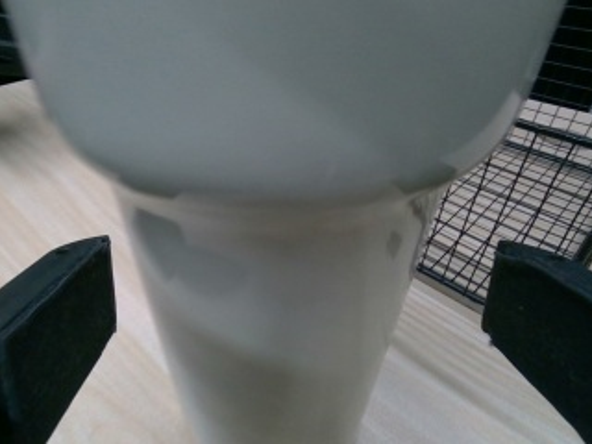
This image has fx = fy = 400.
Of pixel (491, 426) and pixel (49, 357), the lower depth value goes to pixel (49, 357).
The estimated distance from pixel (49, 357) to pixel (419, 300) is 205 millimetres.
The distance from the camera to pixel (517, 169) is 356 millimetres.
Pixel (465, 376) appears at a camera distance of 199 millimetres.
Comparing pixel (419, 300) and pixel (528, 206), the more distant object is pixel (528, 206).
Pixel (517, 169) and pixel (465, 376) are 222 millimetres apart.
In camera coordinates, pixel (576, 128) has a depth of 433 millimetres.
